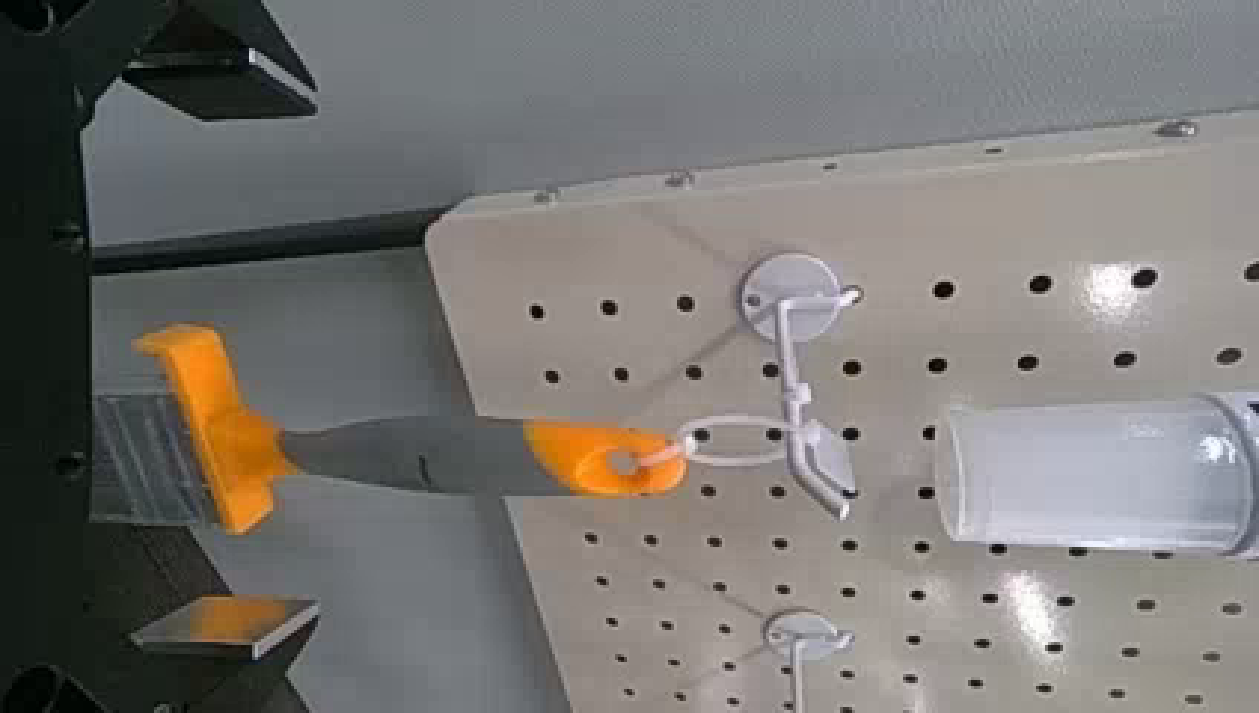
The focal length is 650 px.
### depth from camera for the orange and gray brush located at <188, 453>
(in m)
Roughly 0.186 metres from the viewpoint.

